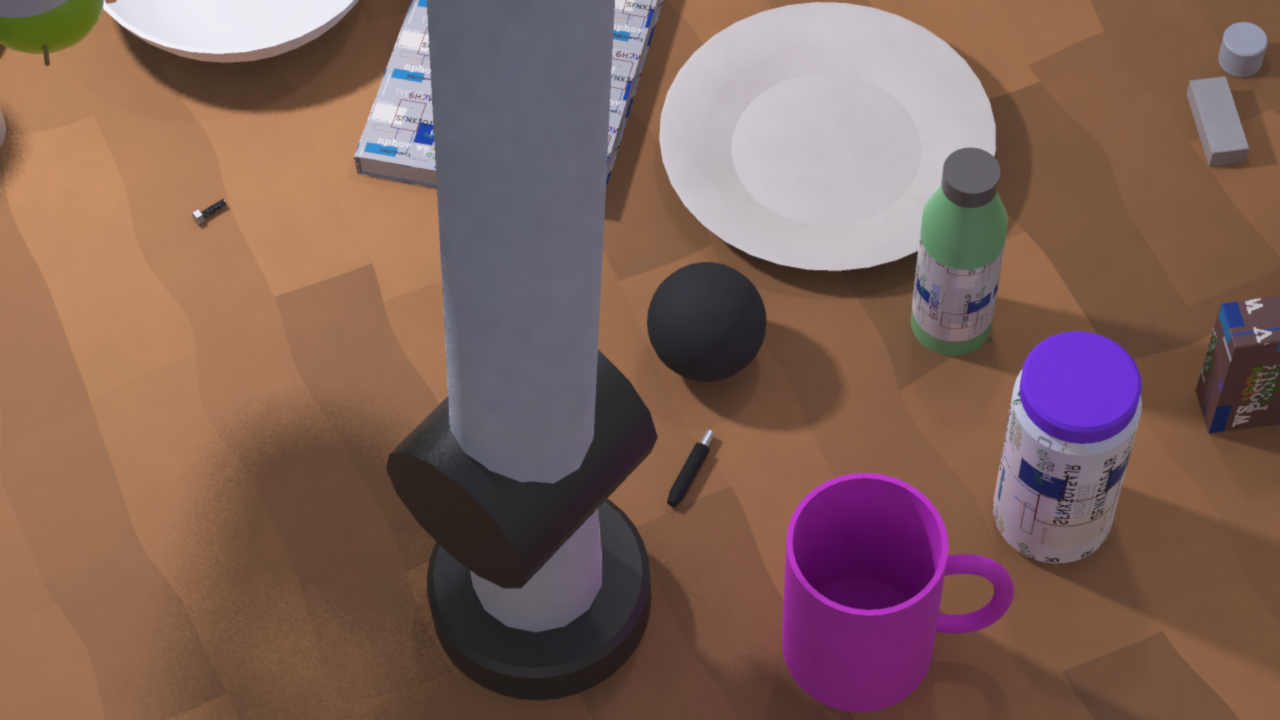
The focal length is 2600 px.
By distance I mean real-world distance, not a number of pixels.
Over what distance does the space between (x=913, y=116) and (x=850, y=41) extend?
0.06 metres

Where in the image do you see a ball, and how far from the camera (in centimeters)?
[706,321], 141.8 centimeters

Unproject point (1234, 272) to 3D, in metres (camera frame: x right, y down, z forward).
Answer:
(0.342, -0.050, 1.499)

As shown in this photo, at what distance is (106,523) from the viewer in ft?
4.70

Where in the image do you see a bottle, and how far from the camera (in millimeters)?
(960, 255), 1390 millimeters

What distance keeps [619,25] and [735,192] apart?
0.451ft

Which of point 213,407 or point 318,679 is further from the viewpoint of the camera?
point 213,407

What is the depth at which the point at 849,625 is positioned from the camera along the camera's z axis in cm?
127.6

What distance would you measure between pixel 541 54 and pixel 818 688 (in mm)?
527

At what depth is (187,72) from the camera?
1.60 m

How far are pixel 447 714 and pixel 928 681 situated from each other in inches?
9.95

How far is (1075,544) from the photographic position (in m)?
1.38

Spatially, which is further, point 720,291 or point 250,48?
point 250,48

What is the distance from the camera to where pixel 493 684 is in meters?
1.36

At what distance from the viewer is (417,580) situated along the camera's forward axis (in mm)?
1407

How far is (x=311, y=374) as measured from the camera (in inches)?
58.25

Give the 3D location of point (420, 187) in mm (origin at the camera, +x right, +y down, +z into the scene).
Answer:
(-130, -102, 1548)

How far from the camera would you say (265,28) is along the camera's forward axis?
1.61 m
